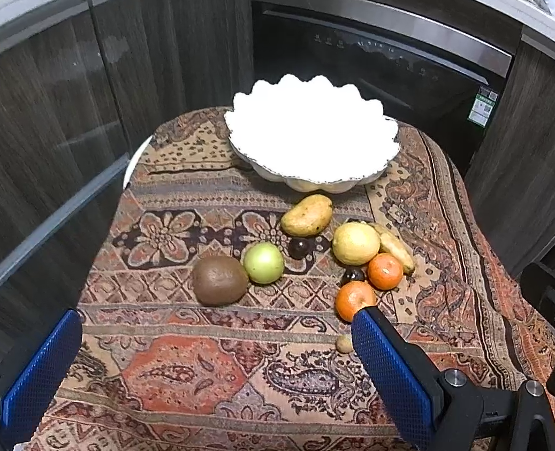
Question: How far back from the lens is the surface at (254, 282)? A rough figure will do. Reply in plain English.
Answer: The depth is 39 centimetres.

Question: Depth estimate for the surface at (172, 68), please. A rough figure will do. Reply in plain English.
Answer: It's about 61 centimetres away.

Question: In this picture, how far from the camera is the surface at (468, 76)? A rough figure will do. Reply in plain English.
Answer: Around 54 centimetres.

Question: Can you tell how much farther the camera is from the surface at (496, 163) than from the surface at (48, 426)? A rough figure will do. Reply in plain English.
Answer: 41 centimetres, approximately.

